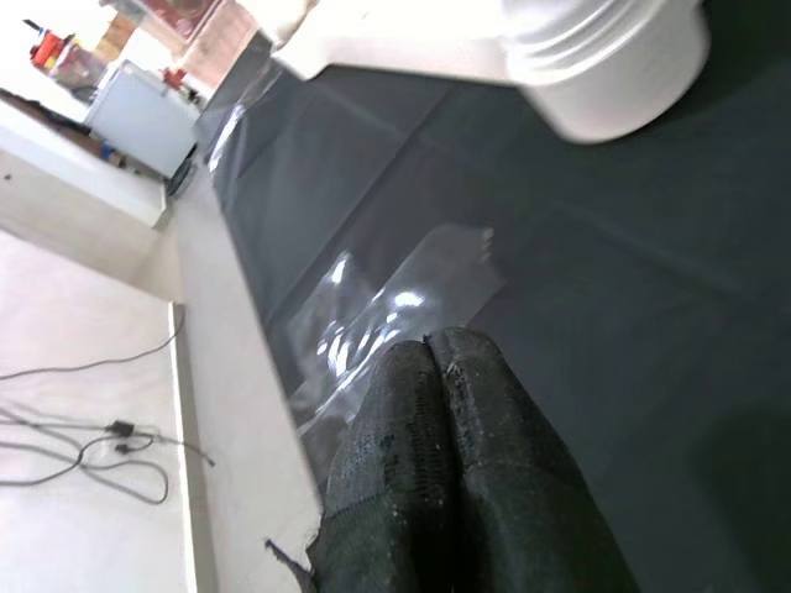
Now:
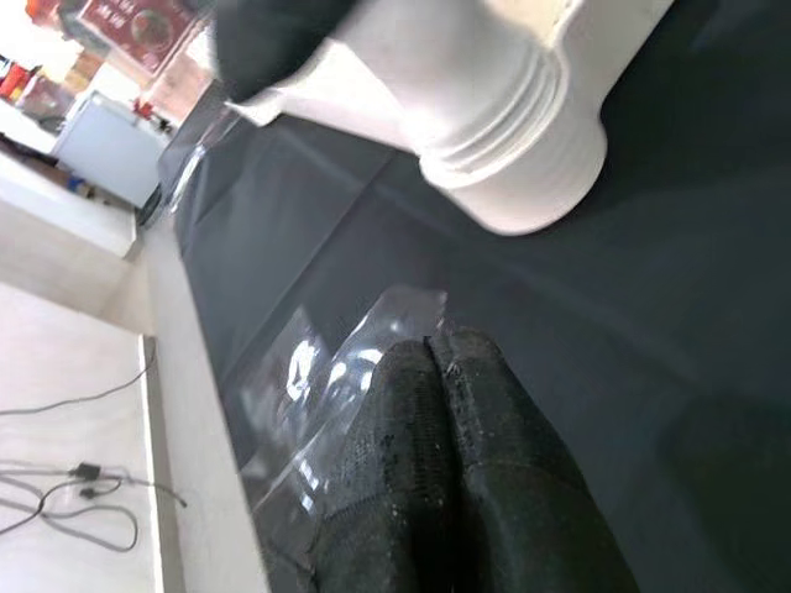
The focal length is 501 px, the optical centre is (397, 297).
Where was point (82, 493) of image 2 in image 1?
[117, 448]
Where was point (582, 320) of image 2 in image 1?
[628, 247]
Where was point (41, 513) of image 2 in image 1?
[80, 464]
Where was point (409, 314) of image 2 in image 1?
[453, 251]
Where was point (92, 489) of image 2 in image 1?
[126, 445]
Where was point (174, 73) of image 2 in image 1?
[208, 39]
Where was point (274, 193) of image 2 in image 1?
[316, 147]
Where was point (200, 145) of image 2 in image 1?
[239, 104]
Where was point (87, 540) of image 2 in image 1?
[122, 492]
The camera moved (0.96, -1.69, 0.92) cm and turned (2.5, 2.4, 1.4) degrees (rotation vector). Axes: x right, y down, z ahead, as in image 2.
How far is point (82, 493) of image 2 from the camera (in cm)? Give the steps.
Same point in image 1: (117, 448)
Lens distortion: small
Corrected for the turn = (117, 448) rotated by (-2.5, -2.4, -1.4) degrees = (89, 484)
Shift in y = 484 − 493 = -9 px, too small to triangulate
Depth by eye ≈ 118.9 cm
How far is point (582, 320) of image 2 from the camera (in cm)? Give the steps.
Same point in image 1: (628, 247)
Lens distortion: small
Corrected for the turn = (628, 247) rotated by (-2.5, -2.4, -1.4) degrees = (601, 264)
Shift in y = 264 − 320 = -56 px
Pixels from centre = 264 − 297 = -33 px
Depth = (focal length × move down − pixels from centre × move ahead) / shift = (501 × (-1.69) − (-33) × 0.92) / (-56) = (-846.69 − (-30.36)) / (-56) = -816.33 / (-56) = 14.6 cm
